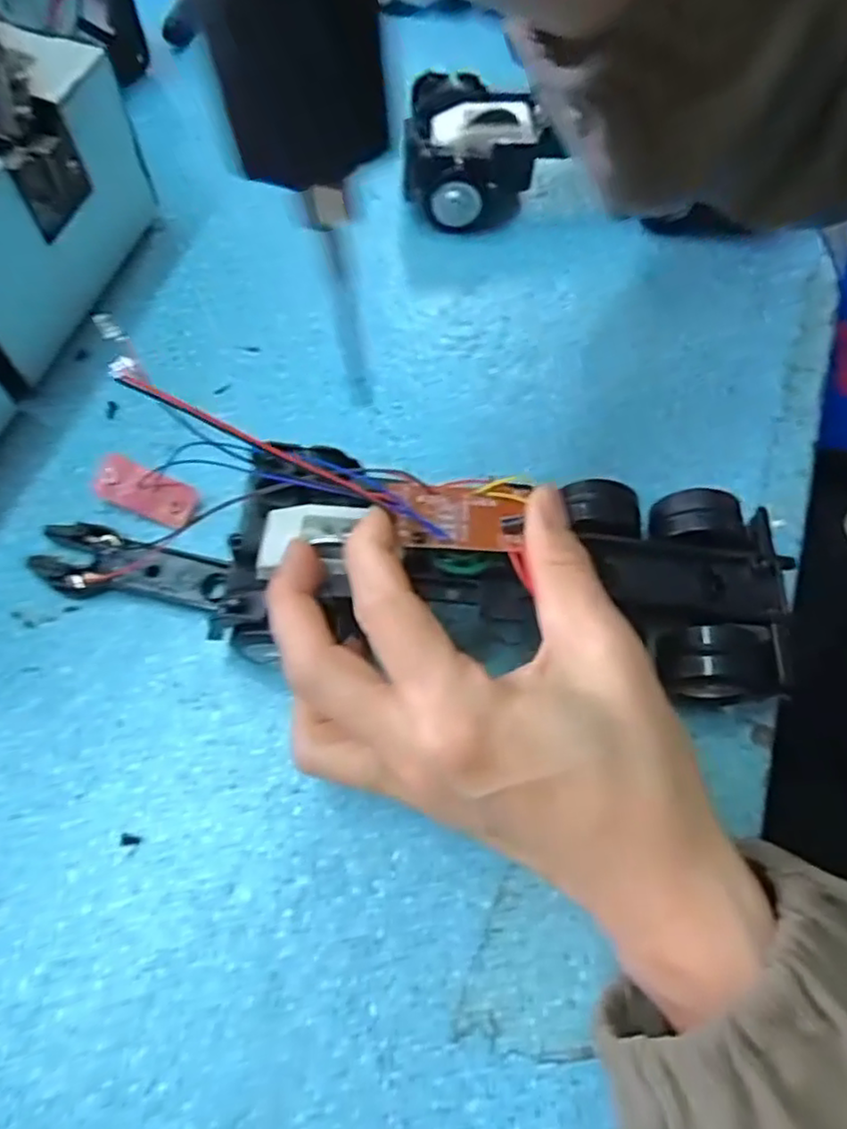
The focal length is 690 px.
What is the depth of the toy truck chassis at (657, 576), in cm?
23.3
